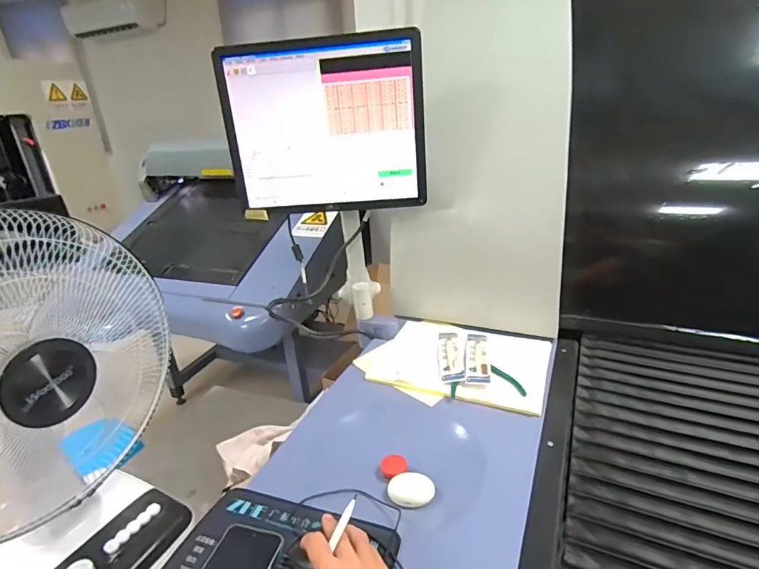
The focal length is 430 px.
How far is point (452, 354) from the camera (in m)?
0.855
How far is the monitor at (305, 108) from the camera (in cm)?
81.9
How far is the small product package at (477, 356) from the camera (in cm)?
83.8
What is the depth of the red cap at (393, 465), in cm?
64.7
